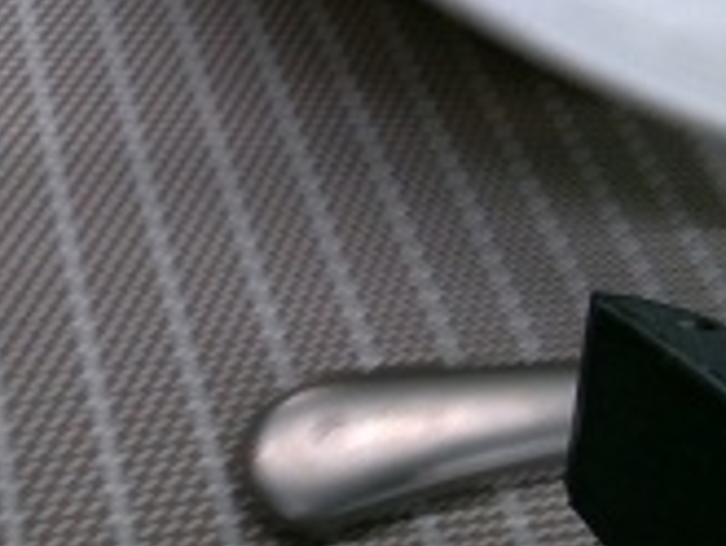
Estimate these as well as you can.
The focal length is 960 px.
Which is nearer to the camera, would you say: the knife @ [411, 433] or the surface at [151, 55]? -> The knife @ [411, 433]
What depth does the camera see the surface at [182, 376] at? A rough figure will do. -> 12 centimetres
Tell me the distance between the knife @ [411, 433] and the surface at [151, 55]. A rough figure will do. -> 7 centimetres
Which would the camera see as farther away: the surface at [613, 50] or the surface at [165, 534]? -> The surface at [613, 50]
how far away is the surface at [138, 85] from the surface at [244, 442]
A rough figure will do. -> 6 centimetres
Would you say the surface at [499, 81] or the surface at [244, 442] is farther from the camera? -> The surface at [499, 81]
